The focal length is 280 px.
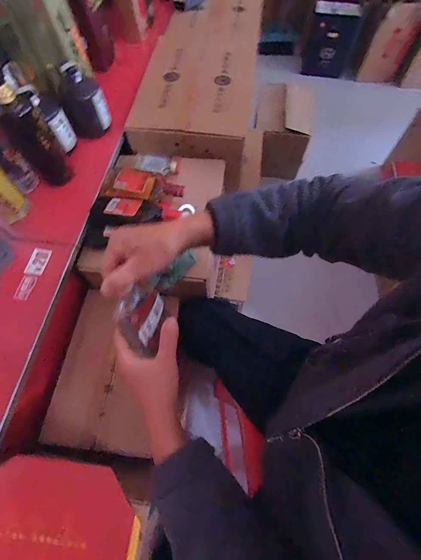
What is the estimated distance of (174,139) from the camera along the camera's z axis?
74.8 centimetres

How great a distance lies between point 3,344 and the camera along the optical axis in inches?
24.37

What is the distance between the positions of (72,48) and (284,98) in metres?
0.976

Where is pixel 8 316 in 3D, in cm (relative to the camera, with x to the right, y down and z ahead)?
(-46.3, 8.4, 63.0)

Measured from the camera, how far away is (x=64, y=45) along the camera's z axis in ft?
2.095

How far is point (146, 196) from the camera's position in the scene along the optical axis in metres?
0.646

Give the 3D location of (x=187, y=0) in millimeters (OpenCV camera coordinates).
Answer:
(-82, -1019, 1003)

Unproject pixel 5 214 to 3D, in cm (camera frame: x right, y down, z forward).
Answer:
(-43.4, -14.0, 58.3)

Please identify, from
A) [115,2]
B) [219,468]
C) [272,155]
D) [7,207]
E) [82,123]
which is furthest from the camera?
[272,155]

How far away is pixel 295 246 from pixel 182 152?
1.842 ft

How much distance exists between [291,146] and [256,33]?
0.479 m

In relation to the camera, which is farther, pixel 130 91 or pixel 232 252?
pixel 130 91

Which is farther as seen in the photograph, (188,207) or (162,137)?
(162,137)

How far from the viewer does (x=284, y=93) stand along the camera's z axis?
4.185 feet

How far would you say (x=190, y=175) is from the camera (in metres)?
0.749

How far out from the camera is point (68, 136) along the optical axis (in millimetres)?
662

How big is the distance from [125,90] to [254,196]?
2.631 ft

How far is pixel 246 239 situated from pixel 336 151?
1410 millimetres

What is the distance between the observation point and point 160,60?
763mm

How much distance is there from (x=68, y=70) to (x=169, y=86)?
28.6cm

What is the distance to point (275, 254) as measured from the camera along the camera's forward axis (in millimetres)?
376

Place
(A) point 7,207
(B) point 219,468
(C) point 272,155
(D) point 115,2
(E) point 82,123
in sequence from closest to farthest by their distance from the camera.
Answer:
(B) point 219,468 → (A) point 7,207 → (E) point 82,123 → (D) point 115,2 → (C) point 272,155

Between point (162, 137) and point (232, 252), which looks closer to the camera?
point (232, 252)
